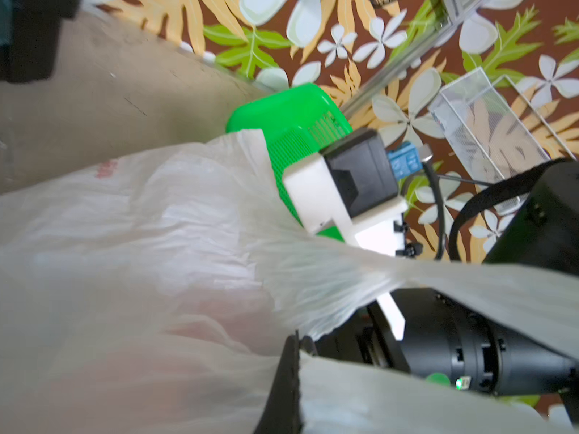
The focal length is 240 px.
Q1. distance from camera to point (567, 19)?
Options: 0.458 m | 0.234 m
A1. 0.458 m

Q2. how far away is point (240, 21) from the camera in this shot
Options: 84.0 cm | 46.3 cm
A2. 46.3 cm

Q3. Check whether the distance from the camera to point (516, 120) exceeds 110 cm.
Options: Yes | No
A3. No

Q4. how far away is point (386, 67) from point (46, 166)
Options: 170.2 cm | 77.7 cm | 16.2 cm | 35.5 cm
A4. 77.7 cm

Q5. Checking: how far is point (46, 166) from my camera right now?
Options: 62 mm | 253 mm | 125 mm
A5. 253 mm

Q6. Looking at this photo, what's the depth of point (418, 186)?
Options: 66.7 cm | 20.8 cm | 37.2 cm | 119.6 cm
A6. 66.7 cm

